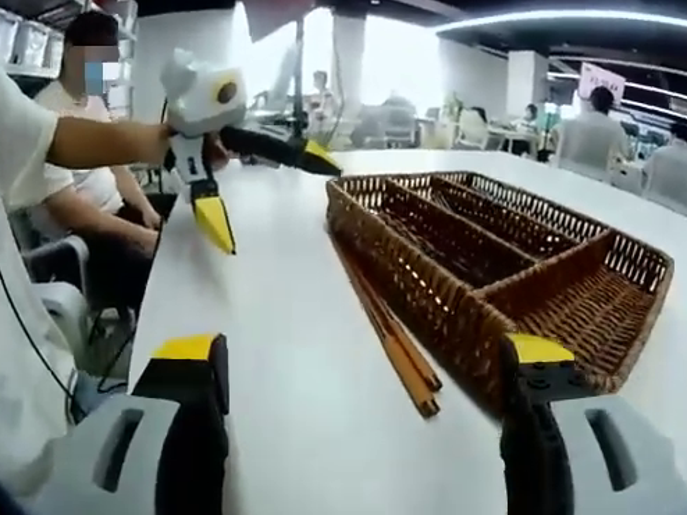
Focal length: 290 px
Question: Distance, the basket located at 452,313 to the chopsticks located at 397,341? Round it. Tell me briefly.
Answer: I get 4 cm.

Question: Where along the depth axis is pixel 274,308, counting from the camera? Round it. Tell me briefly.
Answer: Roughly 22 cm.

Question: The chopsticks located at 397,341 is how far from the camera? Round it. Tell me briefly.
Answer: The depth is 18 cm.

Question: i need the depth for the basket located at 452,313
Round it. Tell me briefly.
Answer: Estimated at 17 cm.

